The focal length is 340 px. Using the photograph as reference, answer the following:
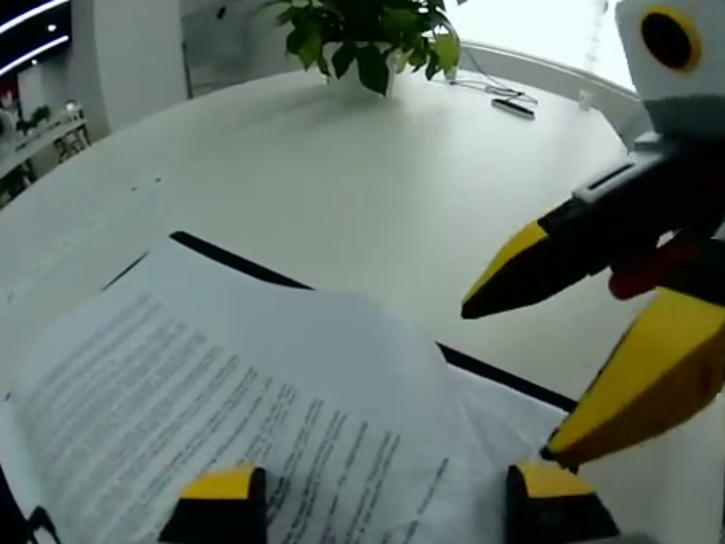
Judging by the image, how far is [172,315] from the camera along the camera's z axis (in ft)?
0.579

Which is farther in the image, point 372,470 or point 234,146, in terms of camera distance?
point 234,146

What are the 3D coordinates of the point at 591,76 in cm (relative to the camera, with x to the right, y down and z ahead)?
(131.9, -125.0, 144.0)

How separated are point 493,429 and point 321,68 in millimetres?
629

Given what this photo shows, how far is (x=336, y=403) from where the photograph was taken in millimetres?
136

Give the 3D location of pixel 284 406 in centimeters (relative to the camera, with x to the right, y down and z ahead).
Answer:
(-3.4, 5.7, 13.5)

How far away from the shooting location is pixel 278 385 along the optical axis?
5.61 inches

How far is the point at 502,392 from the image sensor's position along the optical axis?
5.38 inches

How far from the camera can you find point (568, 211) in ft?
0.405

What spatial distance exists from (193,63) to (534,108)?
320.0cm

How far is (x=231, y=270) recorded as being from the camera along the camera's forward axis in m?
0.208

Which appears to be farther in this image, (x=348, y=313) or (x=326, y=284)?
(x=326, y=284)

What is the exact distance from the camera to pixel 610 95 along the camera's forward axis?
1.420m

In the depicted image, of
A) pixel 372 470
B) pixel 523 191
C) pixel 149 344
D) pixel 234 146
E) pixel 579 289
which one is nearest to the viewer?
pixel 372 470

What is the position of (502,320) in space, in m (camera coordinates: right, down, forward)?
(0.083, 0.027, 0.186)

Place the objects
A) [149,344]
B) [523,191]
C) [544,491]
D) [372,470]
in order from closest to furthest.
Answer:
[544,491]
[372,470]
[149,344]
[523,191]

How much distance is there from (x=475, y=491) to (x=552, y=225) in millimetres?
110

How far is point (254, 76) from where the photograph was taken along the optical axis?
2481mm

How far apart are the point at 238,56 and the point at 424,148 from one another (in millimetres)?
2910

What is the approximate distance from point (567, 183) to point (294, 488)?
0.424m

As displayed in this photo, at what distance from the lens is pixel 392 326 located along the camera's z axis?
16.8 centimetres

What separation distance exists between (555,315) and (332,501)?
0.171 metres

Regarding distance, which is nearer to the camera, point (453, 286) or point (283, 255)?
point (453, 286)
